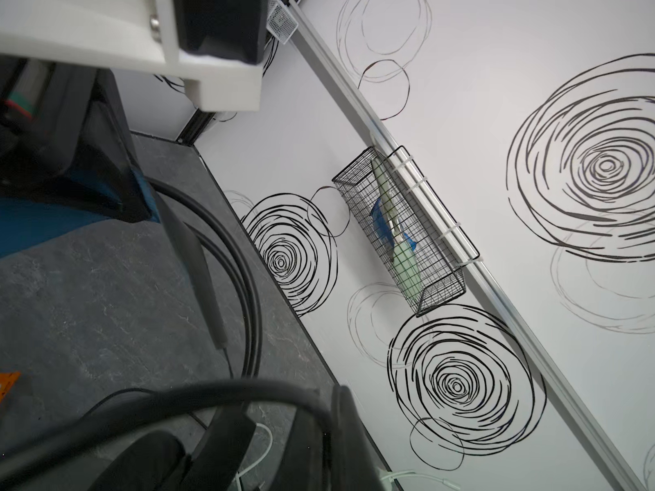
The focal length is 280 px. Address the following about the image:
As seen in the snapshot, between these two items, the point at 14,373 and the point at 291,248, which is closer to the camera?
the point at 14,373

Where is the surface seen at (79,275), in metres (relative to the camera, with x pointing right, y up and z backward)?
(-0.347, -0.039, -0.378)

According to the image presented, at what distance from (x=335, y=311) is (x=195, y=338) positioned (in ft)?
1.16

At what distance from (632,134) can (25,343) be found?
902 mm

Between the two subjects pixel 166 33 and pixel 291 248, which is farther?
pixel 291 248

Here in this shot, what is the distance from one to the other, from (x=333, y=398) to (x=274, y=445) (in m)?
0.48

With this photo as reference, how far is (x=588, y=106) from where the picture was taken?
47.8 cm

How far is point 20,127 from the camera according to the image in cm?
8.0

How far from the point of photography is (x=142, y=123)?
0.67 meters

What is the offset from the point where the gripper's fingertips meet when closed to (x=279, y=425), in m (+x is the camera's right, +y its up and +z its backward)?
(-0.085, -0.255, -0.403)

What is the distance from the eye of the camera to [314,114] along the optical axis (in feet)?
2.23

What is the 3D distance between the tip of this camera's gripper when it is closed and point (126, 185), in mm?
141

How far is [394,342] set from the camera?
0.67 meters

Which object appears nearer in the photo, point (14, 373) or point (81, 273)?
point (14, 373)

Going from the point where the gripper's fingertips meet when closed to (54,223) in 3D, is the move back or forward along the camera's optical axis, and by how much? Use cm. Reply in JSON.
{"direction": "forward", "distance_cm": 5.9}

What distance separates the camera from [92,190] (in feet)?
0.50

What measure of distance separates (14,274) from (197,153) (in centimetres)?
55.4

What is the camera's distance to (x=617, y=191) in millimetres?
478

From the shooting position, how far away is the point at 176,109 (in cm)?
70.5

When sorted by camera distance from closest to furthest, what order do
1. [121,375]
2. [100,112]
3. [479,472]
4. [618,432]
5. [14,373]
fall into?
[100,112] < [14,373] < [121,375] < [618,432] < [479,472]

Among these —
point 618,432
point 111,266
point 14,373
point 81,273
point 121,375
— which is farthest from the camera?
point 618,432

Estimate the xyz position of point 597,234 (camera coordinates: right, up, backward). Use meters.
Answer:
(0.481, 0.019, -0.496)

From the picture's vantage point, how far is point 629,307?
49.1cm

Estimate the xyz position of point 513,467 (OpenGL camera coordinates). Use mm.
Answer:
(399, -446, -596)

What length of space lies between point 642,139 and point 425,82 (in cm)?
36.7

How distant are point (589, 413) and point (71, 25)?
0.80 meters

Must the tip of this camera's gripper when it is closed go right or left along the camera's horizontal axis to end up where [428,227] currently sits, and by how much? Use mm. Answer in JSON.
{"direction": "right", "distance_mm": 214}
